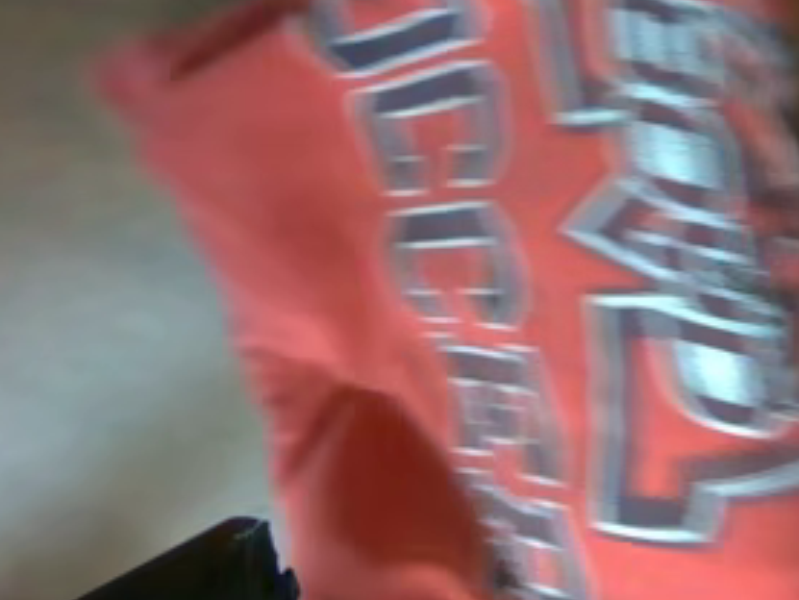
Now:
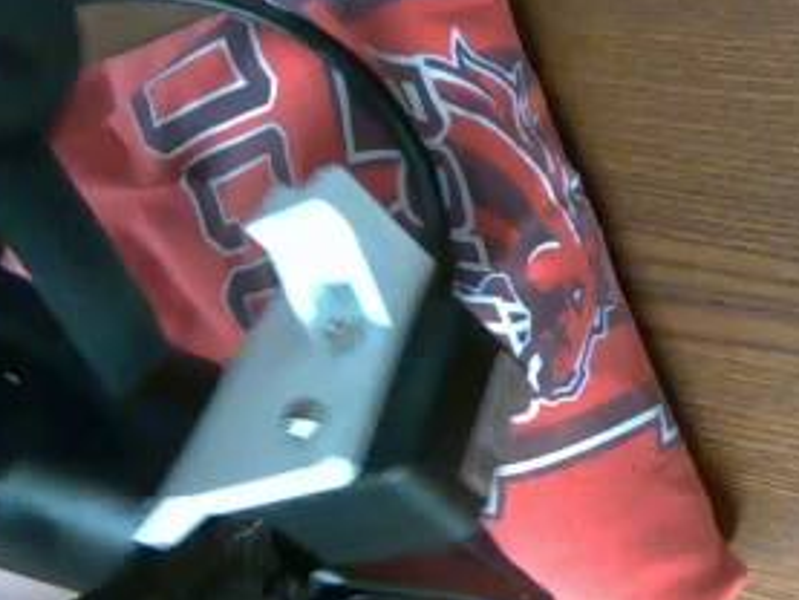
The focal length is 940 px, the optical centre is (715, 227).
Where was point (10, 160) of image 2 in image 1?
moved
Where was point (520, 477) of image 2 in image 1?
[717, 489]
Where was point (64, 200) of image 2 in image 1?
moved
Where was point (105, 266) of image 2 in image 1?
moved
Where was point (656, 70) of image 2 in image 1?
out of view
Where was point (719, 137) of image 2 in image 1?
out of view
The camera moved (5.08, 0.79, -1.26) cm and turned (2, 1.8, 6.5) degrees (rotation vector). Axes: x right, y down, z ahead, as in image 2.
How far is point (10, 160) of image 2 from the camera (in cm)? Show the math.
In image 1: it moved, so can't triangulate
Depth ≈ 14.6 cm
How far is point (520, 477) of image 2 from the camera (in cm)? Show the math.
In image 1: (717, 489)
Lens distortion: small
With the camera's turn undone = (717, 489) rotated by (-2, -1.8, -6.5) degrees = (719, 524)
Shift in x = 719 − 520 = 199 px
Pixels from centre = 719 − 715 = 4 px
Depth = (focal length × move right − pixels from centre × move ahead) ÷ shift = (940 × 5.08 − 4 × (-1.26)) ÷ 199 = (4775.2 − (-5.04)) ÷ 199 = 4780.24 ÷ 199 = 24.0 cm
